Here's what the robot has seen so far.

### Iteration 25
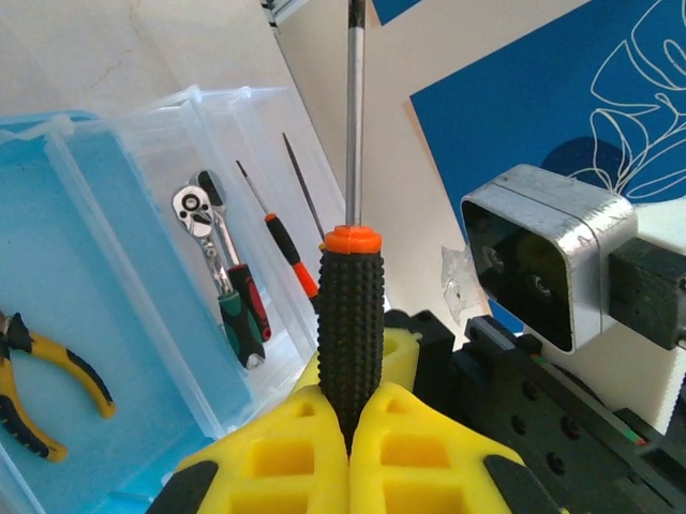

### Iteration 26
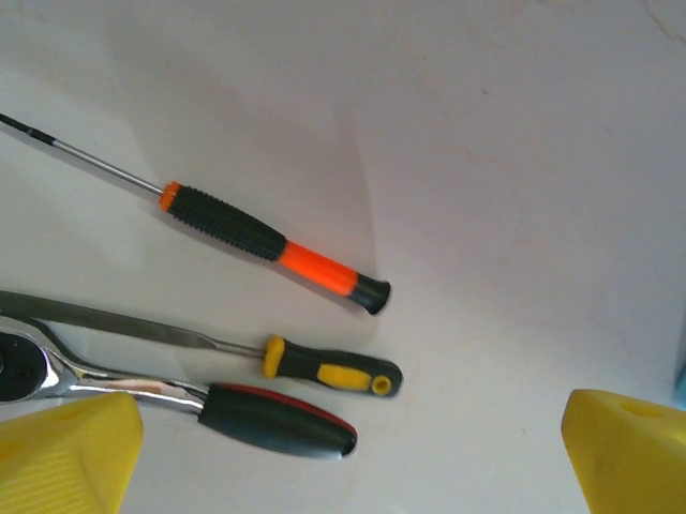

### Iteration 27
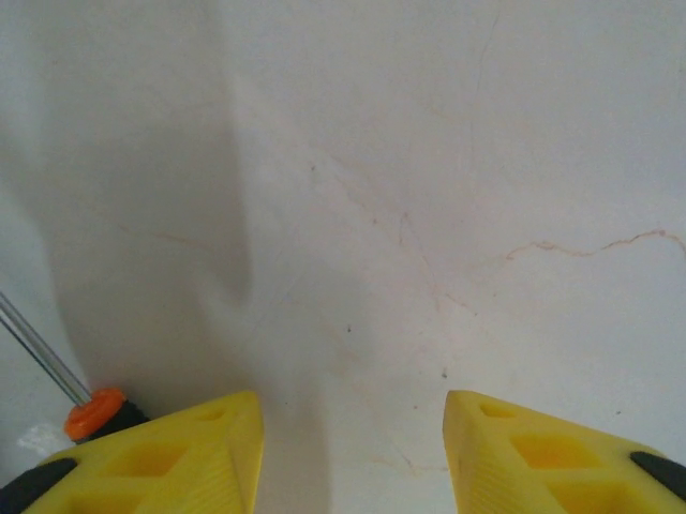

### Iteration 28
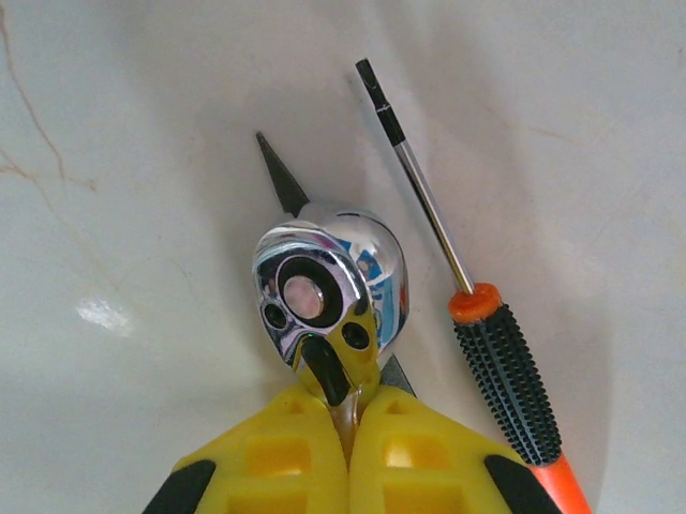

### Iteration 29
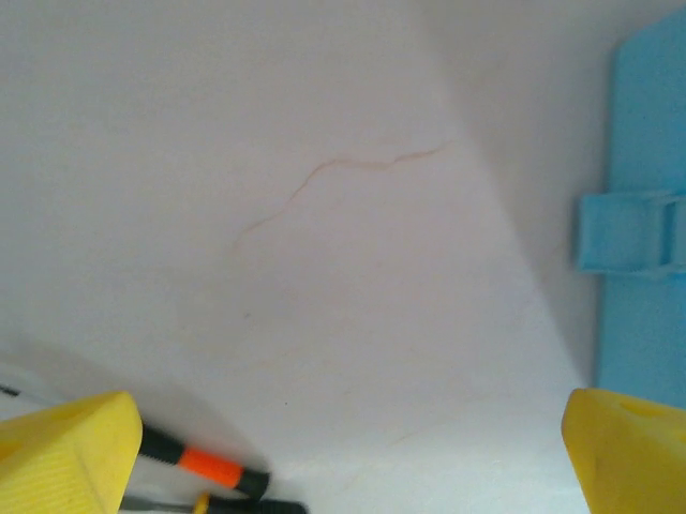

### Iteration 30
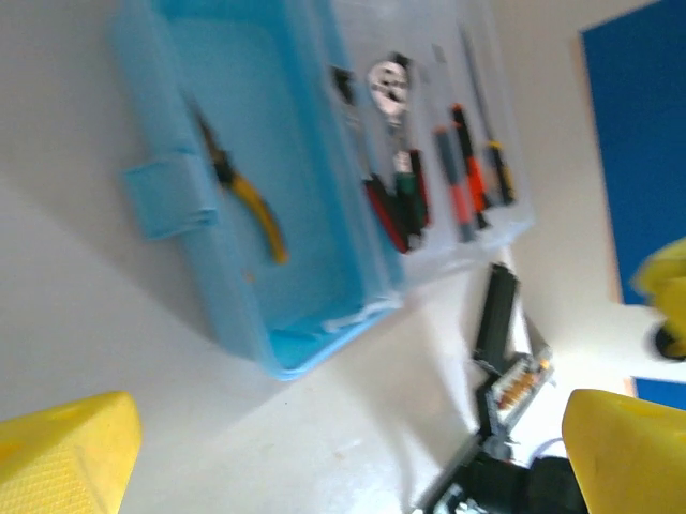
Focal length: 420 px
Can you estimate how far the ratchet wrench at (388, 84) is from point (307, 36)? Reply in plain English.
The actual distance between point (307, 36) and the ratchet wrench at (388, 84) is close to 7.8 centimeters.
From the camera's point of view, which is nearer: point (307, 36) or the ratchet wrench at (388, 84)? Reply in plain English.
In this photo, of point (307, 36) and the ratchet wrench at (388, 84), the one closer to the camera is point (307, 36).
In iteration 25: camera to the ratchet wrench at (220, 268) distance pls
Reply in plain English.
The ratchet wrench at (220, 268) appears at a camera distance of 32.9 centimeters.
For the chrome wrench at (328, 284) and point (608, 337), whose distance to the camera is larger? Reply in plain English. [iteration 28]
For the chrome wrench at (328, 284) versus point (608, 337), the deeper object is point (608, 337).
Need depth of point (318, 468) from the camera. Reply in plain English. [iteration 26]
Measured from the camera, point (318, 468) is 19.6 centimeters away.
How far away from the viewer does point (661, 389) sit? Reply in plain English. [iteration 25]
Measured from the camera, point (661, 389) is 11.8 centimeters away.
